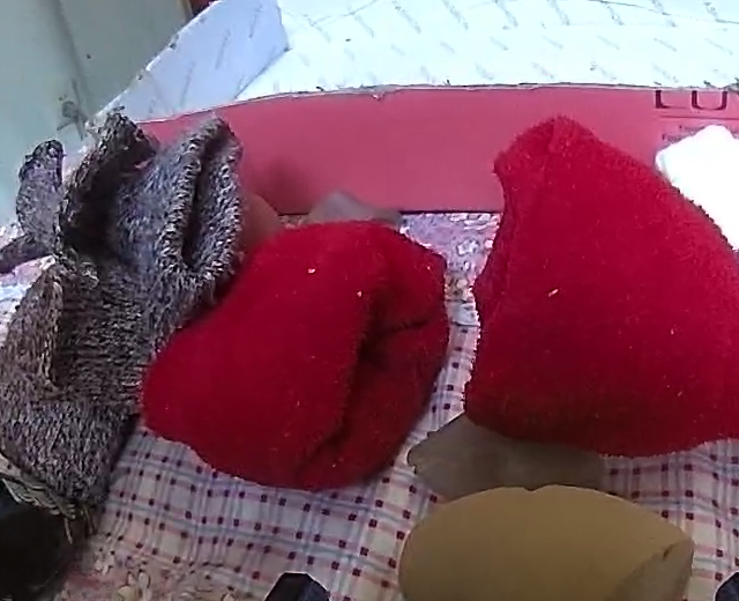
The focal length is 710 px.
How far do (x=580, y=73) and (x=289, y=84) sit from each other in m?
0.144

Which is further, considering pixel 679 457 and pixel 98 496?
pixel 98 496

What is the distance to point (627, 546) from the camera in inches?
4.30

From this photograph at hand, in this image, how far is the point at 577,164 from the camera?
154mm

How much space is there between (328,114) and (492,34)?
16.1 cm

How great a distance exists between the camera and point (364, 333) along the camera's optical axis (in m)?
0.175

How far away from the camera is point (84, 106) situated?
1.524m

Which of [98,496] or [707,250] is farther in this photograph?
[98,496]

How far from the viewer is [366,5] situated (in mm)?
357

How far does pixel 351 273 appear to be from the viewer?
0.176 m

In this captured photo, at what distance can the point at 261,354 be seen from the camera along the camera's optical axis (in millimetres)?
172

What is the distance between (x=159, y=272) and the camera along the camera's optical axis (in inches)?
7.36

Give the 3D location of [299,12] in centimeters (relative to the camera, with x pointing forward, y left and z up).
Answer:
(37.1, 4.4, 15.8)

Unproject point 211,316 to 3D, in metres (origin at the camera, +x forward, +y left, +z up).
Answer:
(0.186, 0.042, -0.003)

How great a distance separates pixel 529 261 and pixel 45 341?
0.439 ft

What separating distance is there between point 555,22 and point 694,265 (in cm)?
22.9

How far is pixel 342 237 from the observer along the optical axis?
7.30 inches

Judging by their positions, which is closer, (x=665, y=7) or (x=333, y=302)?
(x=333, y=302)

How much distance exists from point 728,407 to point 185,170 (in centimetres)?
14.8

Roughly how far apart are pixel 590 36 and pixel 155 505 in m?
0.279

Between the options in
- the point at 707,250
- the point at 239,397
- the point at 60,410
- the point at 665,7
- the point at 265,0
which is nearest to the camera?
the point at 707,250

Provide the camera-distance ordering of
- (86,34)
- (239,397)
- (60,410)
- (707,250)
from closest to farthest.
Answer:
(707,250) → (239,397) → (60,410) → (86,34)

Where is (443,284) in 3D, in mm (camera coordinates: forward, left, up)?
(195, -20, 4)
